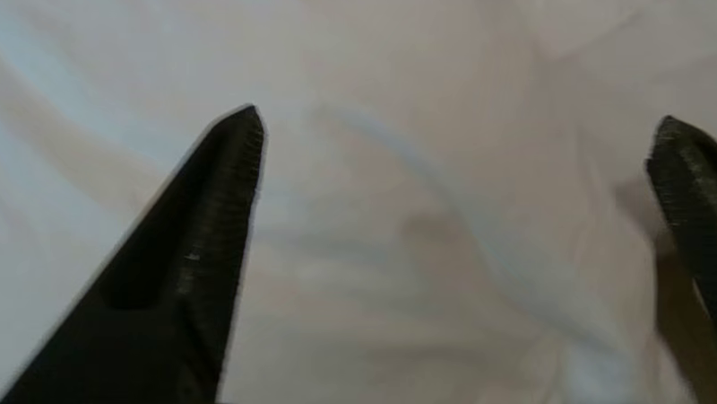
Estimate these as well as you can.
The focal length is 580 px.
[request] What's the range from the camera to the spot at pixel [428, 34]? No need to be exact. Tell me briefly.
[reply] Close to 28 centimetres.
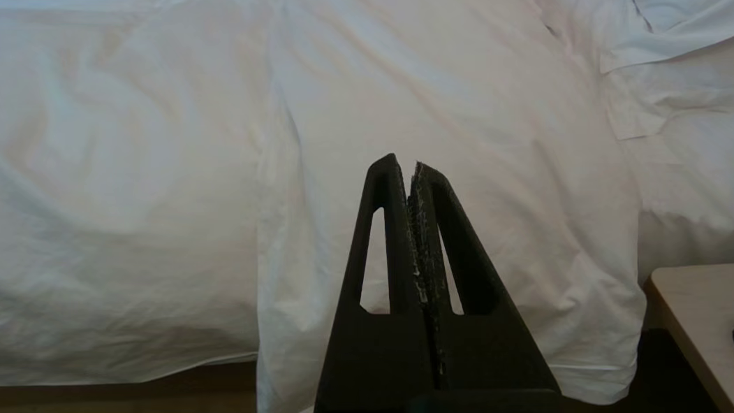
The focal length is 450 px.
[request] What's the range from the camera to the spot at pixel [204, 247]? No need to be exact. Tell me briefly.
[reply] Close to 42 centimetres.
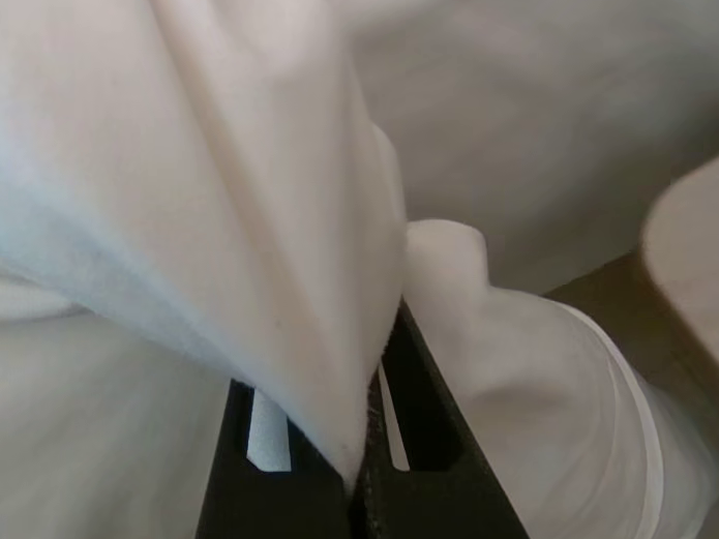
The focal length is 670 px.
[request] What's the range from the camera to the spot at pixel [556, 68]? No need to be exact. Tell me briefly.
[reply] Close to 19 centimetres.
